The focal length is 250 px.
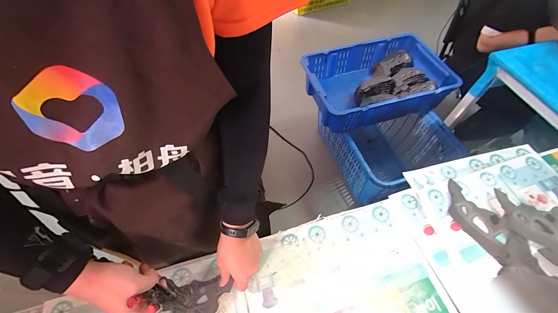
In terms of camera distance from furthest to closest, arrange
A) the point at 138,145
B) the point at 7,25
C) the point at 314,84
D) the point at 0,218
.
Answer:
the point at 314,84 > the point at 0,218 > the point at 138,145 > the point at 7,25

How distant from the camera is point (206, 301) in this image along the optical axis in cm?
50.0

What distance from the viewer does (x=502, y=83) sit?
103.1 cm

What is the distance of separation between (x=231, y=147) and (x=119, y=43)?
25.7cm

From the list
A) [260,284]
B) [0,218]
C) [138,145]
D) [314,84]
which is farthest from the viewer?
[314,84]

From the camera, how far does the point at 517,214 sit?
0.604 m

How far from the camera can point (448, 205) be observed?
60.6 cm

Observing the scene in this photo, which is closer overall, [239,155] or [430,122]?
[239,155]

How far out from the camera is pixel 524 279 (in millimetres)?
529

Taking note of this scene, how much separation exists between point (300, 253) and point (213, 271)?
0.192 m

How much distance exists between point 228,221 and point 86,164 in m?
0.249

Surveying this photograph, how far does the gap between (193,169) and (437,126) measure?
4.394ft

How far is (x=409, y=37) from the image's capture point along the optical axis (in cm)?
149.2

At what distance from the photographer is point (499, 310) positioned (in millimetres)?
499

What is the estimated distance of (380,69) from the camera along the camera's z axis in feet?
4.630

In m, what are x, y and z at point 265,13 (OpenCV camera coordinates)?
(-0.016, -0.163, 0.283)

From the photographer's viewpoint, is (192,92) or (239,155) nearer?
(192,92)

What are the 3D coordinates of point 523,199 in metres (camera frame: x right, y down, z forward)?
(0.622, 0.109, 0.634)

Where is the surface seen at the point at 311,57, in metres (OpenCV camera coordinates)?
(0.176, -0.543, 1.363)

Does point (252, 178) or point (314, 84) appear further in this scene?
point (314, 84)

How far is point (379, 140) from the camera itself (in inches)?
62.99

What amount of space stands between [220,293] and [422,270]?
1.405 ft

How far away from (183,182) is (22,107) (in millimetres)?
198
